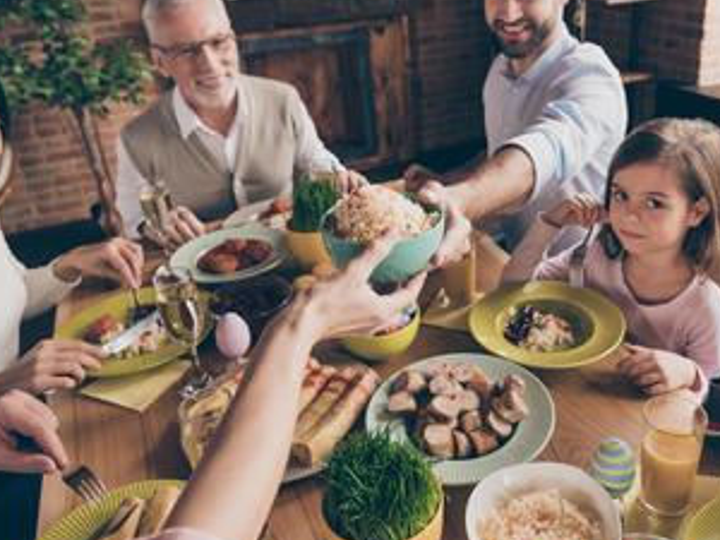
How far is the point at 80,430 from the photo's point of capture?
1.33 m

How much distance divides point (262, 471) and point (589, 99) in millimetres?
1721

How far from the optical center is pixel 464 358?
1286mm

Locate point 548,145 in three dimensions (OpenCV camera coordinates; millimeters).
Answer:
(546, -360, 1829)

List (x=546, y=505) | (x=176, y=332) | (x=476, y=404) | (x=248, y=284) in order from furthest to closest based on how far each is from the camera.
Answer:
(x=248, y=284) > (x=176, y=332) > (x=476, y=404) > (x=546, y=505)

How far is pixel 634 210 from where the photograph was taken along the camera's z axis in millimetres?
1523

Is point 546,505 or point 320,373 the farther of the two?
point 320,373

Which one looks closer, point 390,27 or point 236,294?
point 236,294

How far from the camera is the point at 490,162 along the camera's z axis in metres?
1.77

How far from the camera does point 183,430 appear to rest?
3.87 feet

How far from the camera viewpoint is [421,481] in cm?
90

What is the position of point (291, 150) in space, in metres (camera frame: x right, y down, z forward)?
(-0.26, -0.50, 2.73)

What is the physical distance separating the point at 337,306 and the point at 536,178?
0.99 meters

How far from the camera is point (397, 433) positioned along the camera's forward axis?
1.15 meters

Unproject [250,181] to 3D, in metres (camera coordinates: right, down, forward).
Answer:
(-0.42, -0.36, 2.71)

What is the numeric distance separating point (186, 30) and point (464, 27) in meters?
3.38

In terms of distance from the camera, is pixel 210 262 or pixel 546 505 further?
pixel 210 262

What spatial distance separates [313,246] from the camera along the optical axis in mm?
1746

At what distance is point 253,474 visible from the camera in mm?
746

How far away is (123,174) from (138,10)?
2.38m

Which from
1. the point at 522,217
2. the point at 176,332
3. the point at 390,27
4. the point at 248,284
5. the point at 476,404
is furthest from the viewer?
the point at 390,27

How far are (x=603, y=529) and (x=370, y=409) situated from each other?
44 cm

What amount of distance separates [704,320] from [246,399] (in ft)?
3.73
